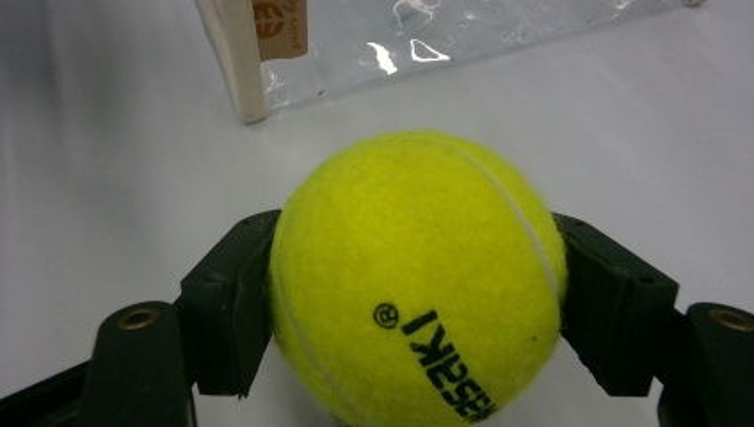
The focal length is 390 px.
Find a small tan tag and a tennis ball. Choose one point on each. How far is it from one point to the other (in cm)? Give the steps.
Small tan tag: pixel (278, 27), depth ≈ 12.8 cm
Tennis ball: pixel (415, 281), depth ≈ 6.5 cm
Offset across the image ≈ 8.3 cm
Depth offset = 12.8 - 6.5 = 6.3 cm
Straight-line distance = √(offset across the image² + depth offset²) = √(8.3² + 6.3²) = 10.4 cm
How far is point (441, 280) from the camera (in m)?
0.07
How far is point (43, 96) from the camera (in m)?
0.16
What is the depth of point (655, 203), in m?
0.16
